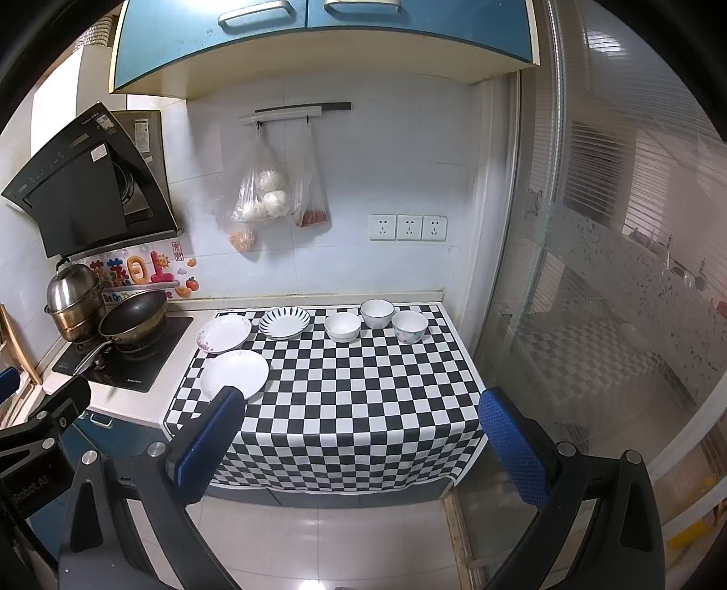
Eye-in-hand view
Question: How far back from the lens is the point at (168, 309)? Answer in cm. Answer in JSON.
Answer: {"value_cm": 97.6}

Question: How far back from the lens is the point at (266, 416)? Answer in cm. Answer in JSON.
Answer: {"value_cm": 60.2}

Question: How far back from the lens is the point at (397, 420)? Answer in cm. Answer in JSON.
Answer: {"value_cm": 60.3}

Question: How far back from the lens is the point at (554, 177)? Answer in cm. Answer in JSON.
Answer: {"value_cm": 46.9}

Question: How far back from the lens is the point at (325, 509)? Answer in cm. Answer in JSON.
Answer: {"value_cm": 99.7}

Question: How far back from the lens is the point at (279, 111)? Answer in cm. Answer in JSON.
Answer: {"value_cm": 61.9}

